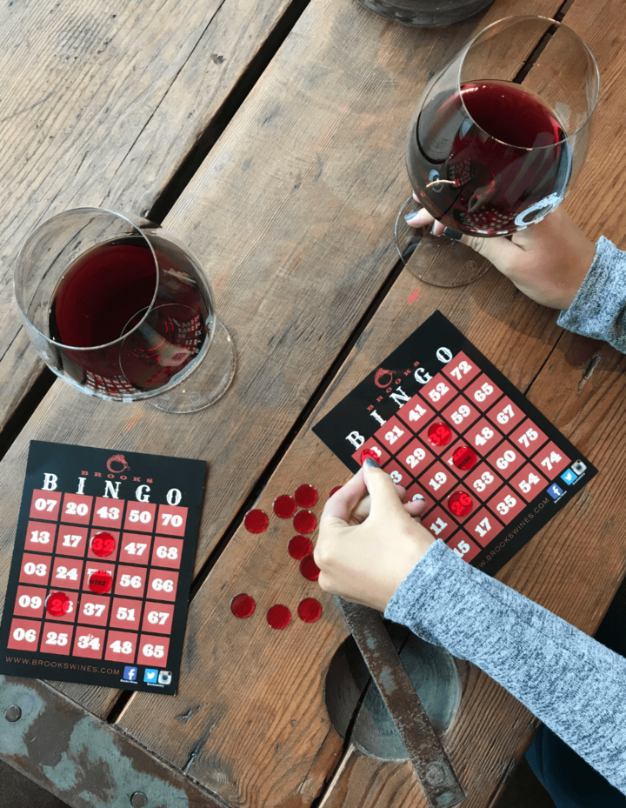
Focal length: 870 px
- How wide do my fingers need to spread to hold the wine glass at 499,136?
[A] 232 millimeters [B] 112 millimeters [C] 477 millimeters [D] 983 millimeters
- B
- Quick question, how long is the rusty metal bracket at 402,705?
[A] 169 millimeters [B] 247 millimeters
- A
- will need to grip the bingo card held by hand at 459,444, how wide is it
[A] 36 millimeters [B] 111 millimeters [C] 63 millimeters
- B
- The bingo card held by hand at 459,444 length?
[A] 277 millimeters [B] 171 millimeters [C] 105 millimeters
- B
